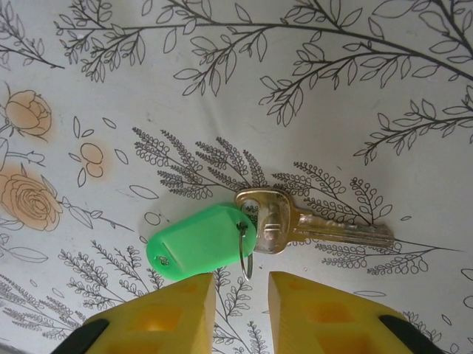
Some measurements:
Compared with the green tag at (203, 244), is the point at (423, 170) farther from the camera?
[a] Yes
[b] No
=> [b]
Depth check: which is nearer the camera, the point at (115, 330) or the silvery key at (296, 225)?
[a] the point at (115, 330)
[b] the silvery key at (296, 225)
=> [a]
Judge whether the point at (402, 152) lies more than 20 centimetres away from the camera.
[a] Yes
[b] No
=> [b]
